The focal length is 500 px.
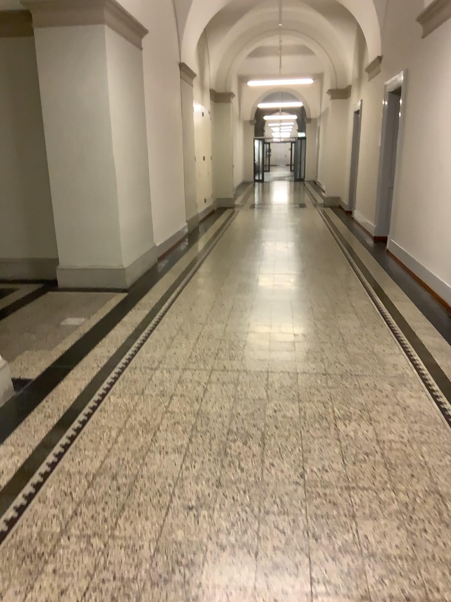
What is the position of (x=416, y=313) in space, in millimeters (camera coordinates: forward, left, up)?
(4609, -1762, -169)

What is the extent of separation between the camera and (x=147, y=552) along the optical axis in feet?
6.40

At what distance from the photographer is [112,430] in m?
2.81

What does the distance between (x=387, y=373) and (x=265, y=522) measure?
169 cm

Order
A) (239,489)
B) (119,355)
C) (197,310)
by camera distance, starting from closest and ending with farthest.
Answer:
(239,489) < (119,355) < (197,310)

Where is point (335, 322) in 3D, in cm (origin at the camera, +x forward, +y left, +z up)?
(447, -99, -25)

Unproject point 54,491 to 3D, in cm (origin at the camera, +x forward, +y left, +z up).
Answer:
(231, 79, -91)

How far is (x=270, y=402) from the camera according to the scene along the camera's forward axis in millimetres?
3094

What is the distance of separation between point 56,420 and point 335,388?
1740 millimetres

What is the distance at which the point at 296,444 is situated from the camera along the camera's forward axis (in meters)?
2.64

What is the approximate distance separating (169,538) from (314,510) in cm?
63

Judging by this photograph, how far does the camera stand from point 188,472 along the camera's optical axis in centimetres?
243

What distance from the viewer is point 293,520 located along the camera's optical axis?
2.12 metres

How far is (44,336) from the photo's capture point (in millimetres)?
4254

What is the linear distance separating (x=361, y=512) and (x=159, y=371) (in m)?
1.79

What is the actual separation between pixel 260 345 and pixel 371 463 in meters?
1.63

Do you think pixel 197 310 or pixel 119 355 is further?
pixel 197 310

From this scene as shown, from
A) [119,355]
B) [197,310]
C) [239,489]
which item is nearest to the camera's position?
[239,489]

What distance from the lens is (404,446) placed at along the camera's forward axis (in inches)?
103

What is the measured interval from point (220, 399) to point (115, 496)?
1015 millimetres

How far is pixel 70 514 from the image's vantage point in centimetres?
216
